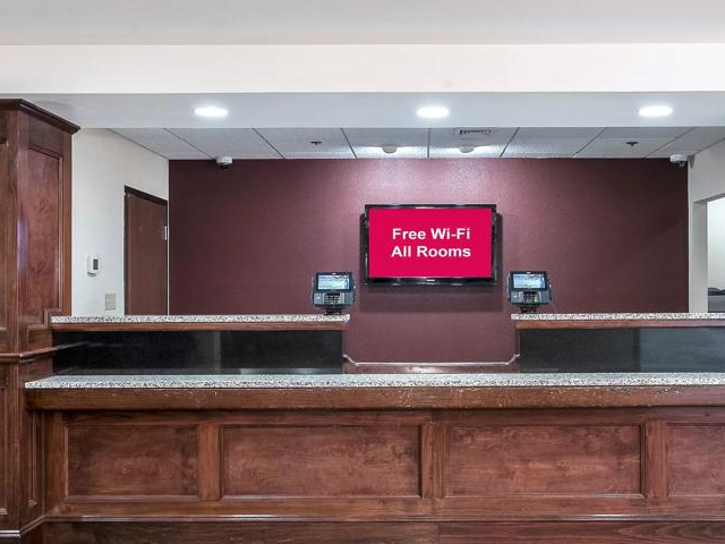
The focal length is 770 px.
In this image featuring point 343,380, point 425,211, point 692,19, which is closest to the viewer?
point 692,19

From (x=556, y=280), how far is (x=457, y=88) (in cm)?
343

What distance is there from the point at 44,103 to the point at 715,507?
12.8 feet

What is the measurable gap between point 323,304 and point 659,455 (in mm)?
1913

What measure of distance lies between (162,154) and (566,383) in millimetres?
4173

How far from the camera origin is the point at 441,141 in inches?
230

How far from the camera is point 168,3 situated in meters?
3.16

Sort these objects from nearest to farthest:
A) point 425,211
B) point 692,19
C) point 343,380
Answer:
point 692,19 < point 343,380 < point 425,211

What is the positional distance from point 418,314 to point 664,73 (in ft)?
11.5

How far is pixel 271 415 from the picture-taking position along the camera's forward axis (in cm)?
389

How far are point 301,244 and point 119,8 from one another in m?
3.66

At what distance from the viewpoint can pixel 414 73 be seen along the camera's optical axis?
3599 mm

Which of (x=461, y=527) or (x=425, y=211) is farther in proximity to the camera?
(x=425, y=211)

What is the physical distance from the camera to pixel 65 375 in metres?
4.07

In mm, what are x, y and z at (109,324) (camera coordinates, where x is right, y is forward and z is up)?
(-1320, 4084, -278)

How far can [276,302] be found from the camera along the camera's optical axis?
680 cm

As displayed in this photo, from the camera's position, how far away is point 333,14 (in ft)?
10.6

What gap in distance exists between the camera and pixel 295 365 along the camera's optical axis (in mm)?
4059

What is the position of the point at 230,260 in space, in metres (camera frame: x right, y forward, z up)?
(-1.15, 6.81, 0.10)

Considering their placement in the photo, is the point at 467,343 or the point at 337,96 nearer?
the point at 337,96

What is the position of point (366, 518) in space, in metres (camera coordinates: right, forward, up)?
(0.02, 3.85, -1.25)

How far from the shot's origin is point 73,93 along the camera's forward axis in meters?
3.70
